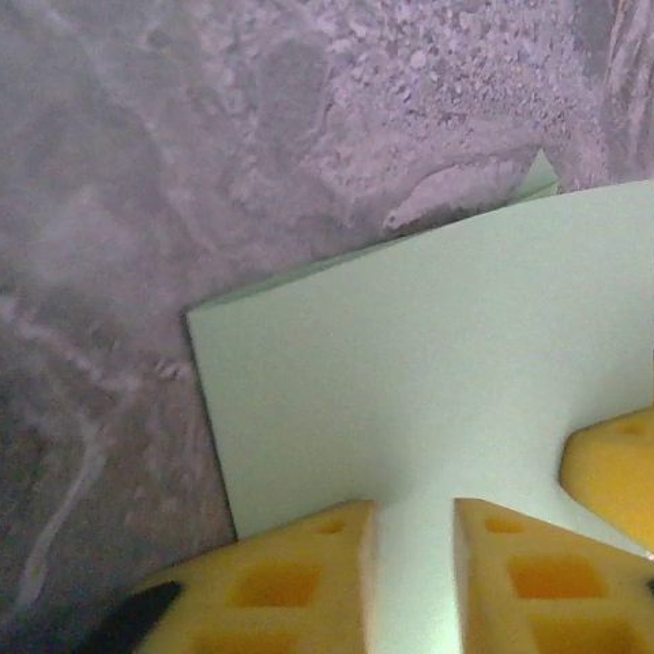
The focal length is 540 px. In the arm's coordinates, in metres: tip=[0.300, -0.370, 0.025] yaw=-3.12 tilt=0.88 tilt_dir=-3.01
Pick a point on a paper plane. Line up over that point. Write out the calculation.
Paper plane: at (425, 354)
Where the gripper would land: (393, 518)
Error right in the picture ≈ 0.009 m
Error up in the picture ≈ 0.029 m
Picture right, in the arm's axes = (cos(yaw), sin(yaw)) = (cos(-3.12), sin(-3.12)) = (-1.000, -0.022)
Picture up, in the arm's axes = (-sin(yaw), cos(yaw)) = (0.022, -1.000)
Move = error right × picture right + error up × picture up = 0.009 × (-1.000, -0.022) + 0.029 × (0.022, -1.000) = (-0.008, -0.029) m
Target = tip + move = (0.300, -0.370) + (-0.008, -0.029) = (0.292, -0.399) m
Distance to move = √((-0.008)² + (-0.029)²) = 0.030 m
Already lined up (within 0.02 m)? 0.030 ≥ 0.02, so no
